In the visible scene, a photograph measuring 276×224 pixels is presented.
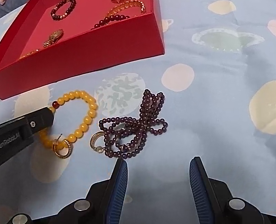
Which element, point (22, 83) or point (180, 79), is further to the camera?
point (22, 83)

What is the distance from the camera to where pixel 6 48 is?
279 millimetres

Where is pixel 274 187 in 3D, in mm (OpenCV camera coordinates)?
(83, 47, 105)

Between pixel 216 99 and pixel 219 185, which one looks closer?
pixel 219 185

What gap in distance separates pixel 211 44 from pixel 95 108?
12.7cm

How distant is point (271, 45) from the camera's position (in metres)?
0.167

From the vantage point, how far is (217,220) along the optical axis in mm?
67

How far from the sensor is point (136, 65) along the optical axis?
206mm

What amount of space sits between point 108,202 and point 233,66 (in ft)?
0.495

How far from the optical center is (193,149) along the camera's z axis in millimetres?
144

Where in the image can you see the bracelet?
(88, 115)

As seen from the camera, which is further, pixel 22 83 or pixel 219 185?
pixel 22 83

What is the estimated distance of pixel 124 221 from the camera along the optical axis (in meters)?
0.133

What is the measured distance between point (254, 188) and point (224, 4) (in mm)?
216

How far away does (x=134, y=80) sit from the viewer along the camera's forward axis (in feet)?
0.642

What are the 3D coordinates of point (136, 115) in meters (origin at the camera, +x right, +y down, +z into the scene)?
(-0.001, 0.003, 0.176)

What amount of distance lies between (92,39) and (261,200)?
0.610ft

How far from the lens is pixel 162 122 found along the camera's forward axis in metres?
0.162

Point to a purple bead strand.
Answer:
[136, 125]
